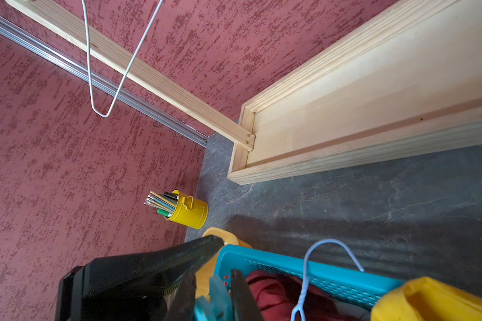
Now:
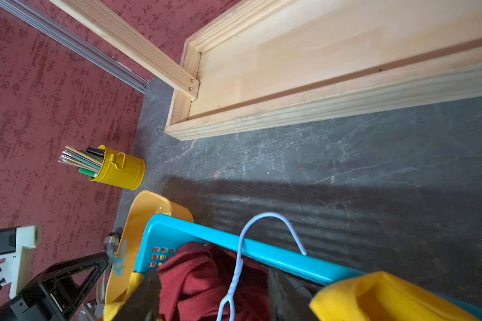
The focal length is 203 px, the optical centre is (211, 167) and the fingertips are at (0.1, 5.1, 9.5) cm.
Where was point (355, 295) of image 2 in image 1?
[405, 295]
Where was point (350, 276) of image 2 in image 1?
[401, 284]
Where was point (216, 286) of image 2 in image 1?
[286, 302]
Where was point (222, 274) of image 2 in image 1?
[289, 296]
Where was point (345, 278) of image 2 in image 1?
[397, 286]
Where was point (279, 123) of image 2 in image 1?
[331, 166]
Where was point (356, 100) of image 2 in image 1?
[401, 146]
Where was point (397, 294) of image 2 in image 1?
[441, 294]
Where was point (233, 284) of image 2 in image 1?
[302, 296]
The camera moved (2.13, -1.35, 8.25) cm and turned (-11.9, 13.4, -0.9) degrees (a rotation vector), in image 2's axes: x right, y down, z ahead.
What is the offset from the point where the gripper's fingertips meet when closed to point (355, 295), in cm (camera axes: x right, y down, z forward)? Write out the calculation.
In image 1: (405, 295)
Lens distortion: small
Without the rotation = (405, 295) rotated by (11.9, -13.4, 0.9) degrees = (317, 230)
Shift in y = 230 - 295 = -65 px
Pixels from centre = 230 - 167 = 63 px
Depth = (focal length * move down - pixels from centre * move ahead) / shift = (203 * (-1.35) - 63 * 8.25) / (-65) = (-274.05 - 519.75) / (-65) = -793.8 / (-65) = 12.2 cm
Right of the camera ~ 8.7 cm
Down from the camera ~ 7.2 cm
Offset = (right, down, depth) - fingertips = (8.7, 7.2, 12.2) - (0.1, 5.1, 9.5) = (8.6, 2.1, 2.7) cm
Would closing now pinch that exact spot? no
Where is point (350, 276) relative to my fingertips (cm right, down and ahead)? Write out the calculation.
In image 1: (401, 284)
Lens distortion: small
Without the rotation = (401, 284) rotated by (11.9, -13.4, 0.9) degrees = (315, 222)
Shift in y = 222 - 276 = -54 px
Pixels from centre = 222 - 167 = 55 px
Depth = (focal length * move down - pixels from centre * move ahead) / shift = (203 * (-1.35) - 55 * 8.25) / (-54) = (-274.05 - 453.75) / (-54) = -727.8 / (-54) = 13.5 cm
Right of the camera ~ 9.3 cm
Down from the camera ~ 6.8 cm
Offset = (right, down, depth) - fingertips = (9.3, 6.8, 13.5) - (0.1, 5.1, 9.5) = (9.2, 1.7, 4.0) cm
Would closing now pinch that exact spot? no
